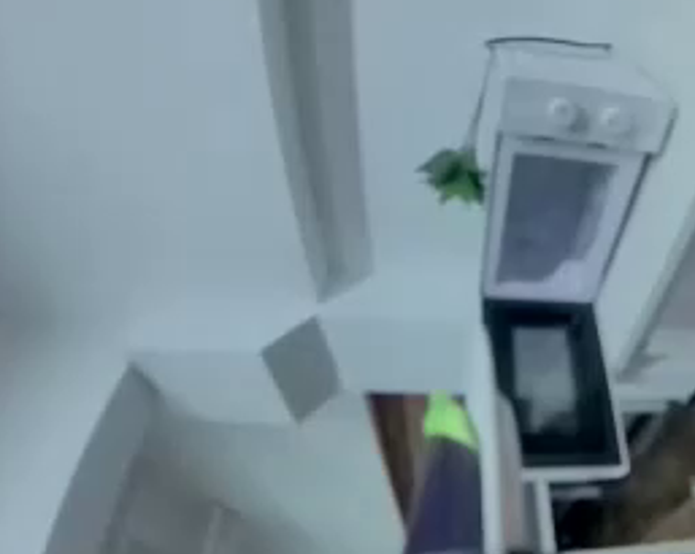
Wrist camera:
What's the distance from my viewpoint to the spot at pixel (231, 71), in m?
approx. 0.92 m
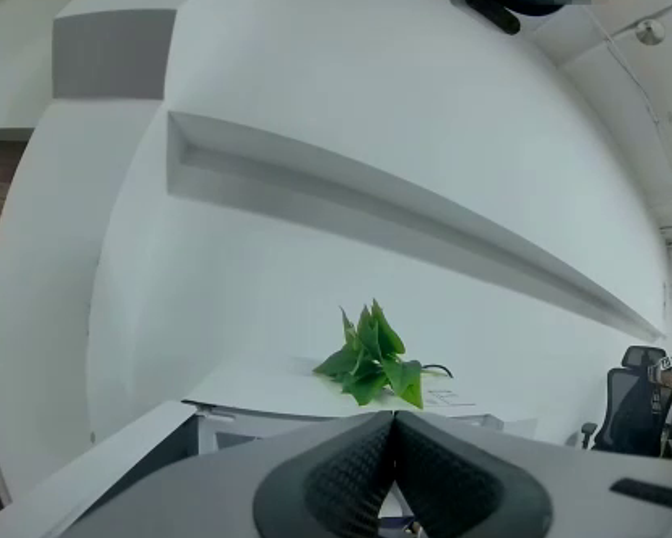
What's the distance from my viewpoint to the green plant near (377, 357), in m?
approx. 0.30 m
